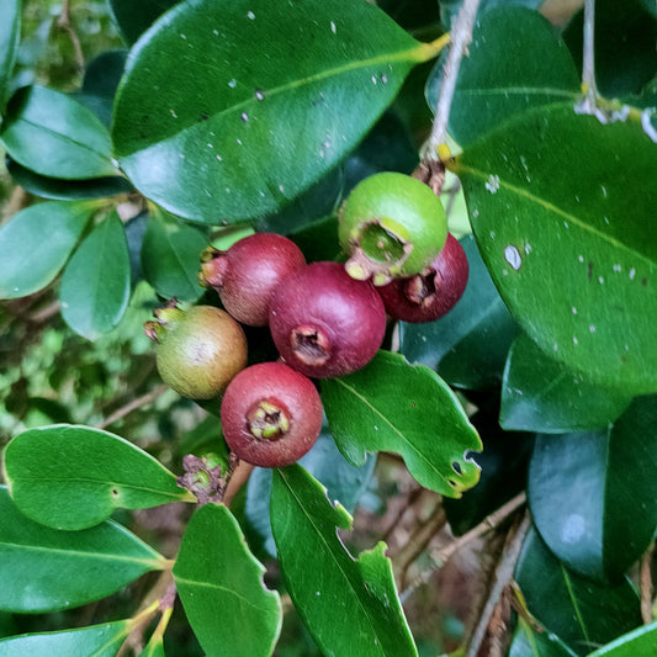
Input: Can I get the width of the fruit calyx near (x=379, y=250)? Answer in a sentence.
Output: It measures about 0.6 inches.
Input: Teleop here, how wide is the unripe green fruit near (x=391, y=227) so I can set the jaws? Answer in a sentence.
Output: My estimate is 0.9 inches.
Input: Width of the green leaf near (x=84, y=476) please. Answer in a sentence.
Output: That'd be about 1.0 inches.
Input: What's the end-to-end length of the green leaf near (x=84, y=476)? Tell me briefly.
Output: Somewhere around 2.0 inches.
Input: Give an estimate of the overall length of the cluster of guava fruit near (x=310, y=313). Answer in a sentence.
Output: I'd say 2.7 inches.
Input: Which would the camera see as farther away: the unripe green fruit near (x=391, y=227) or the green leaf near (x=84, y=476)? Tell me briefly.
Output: Farther: the green leaf
